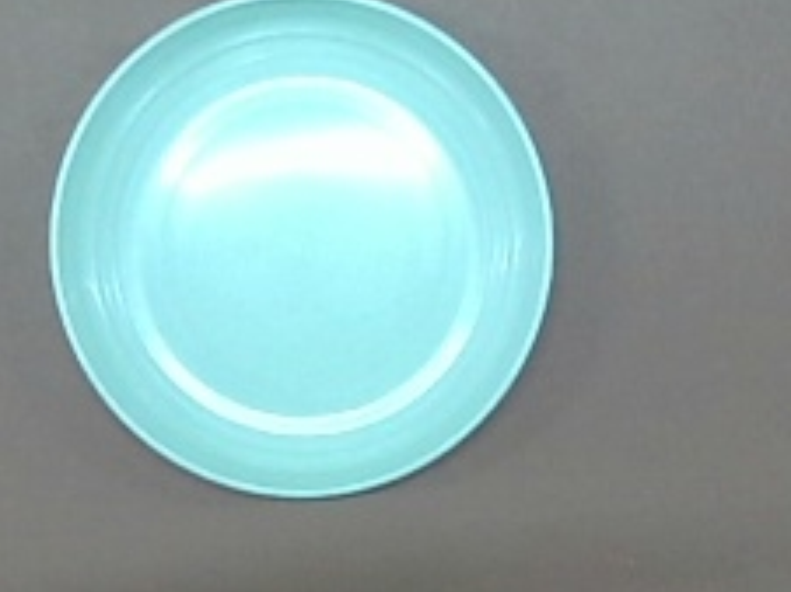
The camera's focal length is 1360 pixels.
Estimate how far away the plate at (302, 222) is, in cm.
53.6
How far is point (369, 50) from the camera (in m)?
0.532
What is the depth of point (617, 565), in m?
0.576
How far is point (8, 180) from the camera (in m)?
0.553
